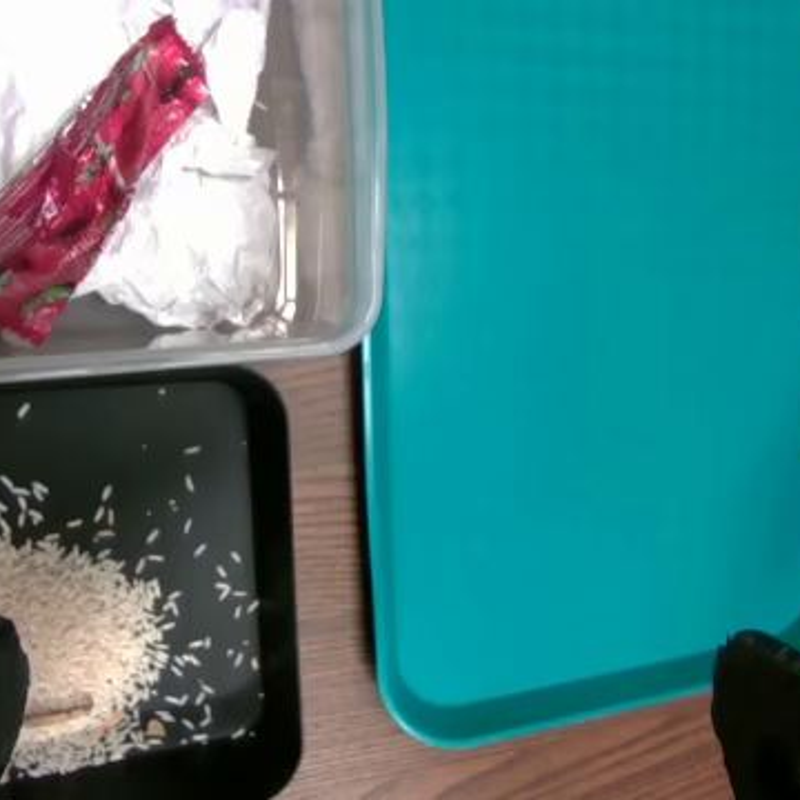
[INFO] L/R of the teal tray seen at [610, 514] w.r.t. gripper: right
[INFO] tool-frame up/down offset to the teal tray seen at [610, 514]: 6.0 inches down
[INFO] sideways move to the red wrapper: 4.6 inches left
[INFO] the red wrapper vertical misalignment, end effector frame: 0.5 inches up
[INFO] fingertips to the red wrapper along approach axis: 6.5 inches
